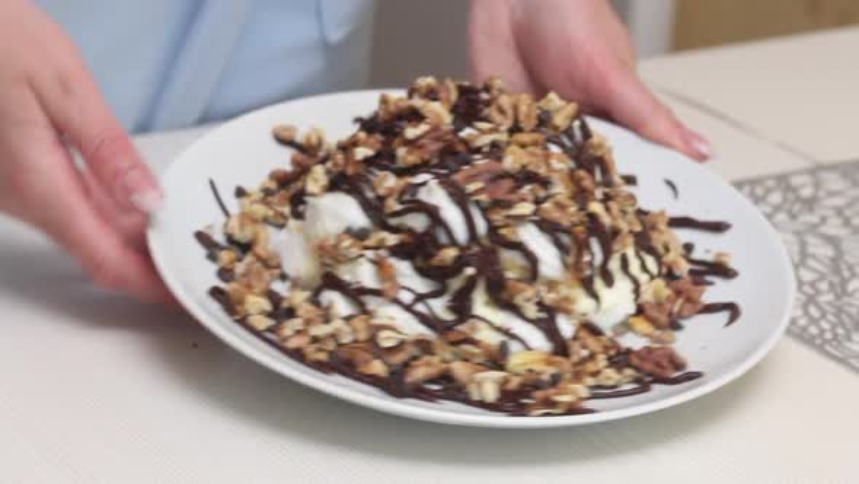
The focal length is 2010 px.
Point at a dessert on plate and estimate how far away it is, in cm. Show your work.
Pixel: (466, 257)
Endpoints: (200, 231), (737, 309)
Size in pixels = sqrt((737 - 200)^2 + (309 - 231)^2) = 543 px
Physical size ≈ 21.6 cm
Depth = focal length * physical size / size in pixels = 2010 * 21.6 / 543 = 80.0 cm
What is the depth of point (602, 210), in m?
0.819
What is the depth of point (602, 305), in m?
0.807
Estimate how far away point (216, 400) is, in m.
0.775
